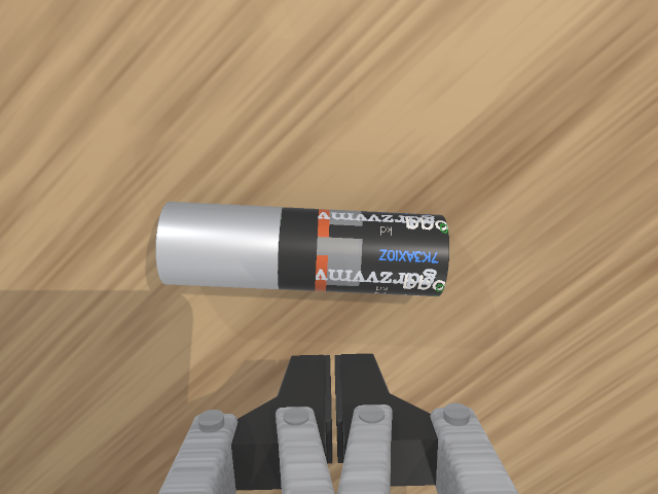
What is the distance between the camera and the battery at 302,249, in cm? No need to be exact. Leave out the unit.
13
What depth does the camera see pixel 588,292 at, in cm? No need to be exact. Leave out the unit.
16
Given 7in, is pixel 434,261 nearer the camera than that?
yes
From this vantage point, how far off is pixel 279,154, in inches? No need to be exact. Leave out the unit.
6
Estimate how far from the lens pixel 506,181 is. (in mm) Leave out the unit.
144
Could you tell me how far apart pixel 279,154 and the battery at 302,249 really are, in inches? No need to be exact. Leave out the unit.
1
